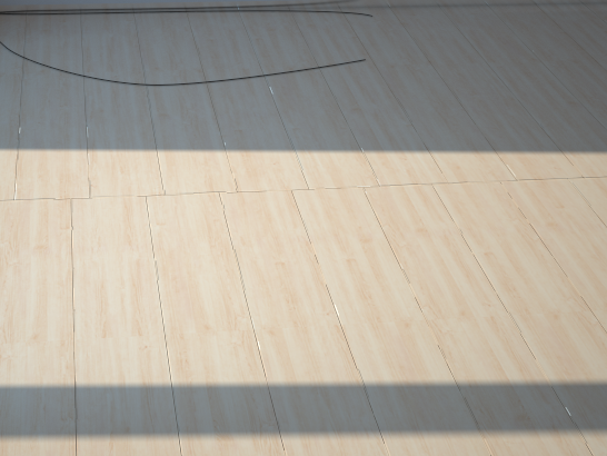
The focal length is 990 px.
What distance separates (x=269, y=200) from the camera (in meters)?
3.33

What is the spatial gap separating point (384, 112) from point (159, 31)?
116 cm

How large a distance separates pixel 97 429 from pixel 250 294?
679mm

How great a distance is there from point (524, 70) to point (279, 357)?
2.20 m

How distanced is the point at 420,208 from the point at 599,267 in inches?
23.1

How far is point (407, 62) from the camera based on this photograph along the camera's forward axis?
14.2ft

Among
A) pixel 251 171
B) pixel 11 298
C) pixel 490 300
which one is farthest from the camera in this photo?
pixel 251 171

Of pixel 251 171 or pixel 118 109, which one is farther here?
pixel 118 109

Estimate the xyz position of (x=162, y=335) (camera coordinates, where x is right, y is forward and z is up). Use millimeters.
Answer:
(-389, 2718, -297)

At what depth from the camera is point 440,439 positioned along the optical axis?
2.51 meters

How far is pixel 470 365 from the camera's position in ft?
9.01

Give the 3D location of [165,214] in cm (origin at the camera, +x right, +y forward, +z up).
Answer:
(-45, 321, 5)

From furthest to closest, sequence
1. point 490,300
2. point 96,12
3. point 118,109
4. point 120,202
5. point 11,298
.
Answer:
point 96,12
point 118,109
point 120,202
point 490,300
point 11,298

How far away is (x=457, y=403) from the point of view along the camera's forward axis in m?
2.62

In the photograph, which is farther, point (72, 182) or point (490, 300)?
point (72, 182)

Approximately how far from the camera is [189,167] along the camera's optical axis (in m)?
3.46

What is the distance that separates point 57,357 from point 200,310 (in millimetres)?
438

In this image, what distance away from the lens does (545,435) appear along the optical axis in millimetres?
2559

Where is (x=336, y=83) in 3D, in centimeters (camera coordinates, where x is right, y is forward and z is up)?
(13, 410, 60)

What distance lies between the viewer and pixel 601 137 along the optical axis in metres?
3.90

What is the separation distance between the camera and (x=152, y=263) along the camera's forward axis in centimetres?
298

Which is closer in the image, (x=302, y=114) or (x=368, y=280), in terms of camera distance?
(x=368, y=280)

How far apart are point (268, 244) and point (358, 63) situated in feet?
4.68
